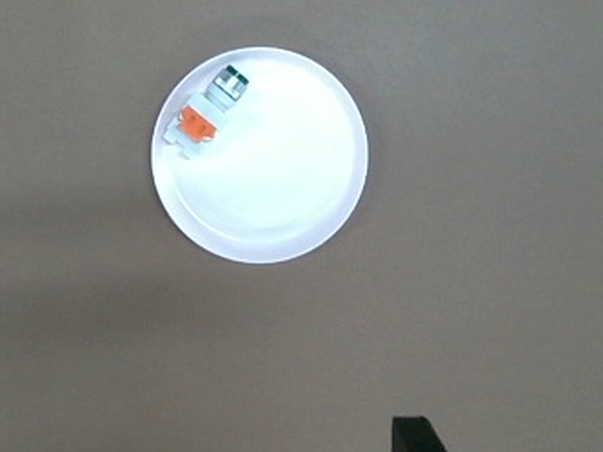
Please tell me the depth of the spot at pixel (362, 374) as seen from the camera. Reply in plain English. Approximately 65.2cm.
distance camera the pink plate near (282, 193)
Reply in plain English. The pink plate near (282, 193) sits about 61.6cm away.
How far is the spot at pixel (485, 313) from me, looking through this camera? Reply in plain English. Around 65.1cm.
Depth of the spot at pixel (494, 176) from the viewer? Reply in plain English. Close to 63.2cm.
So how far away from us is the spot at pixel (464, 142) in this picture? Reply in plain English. Roughly 62.5cm.
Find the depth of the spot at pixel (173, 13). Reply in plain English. I'd estimate 58.8cm.
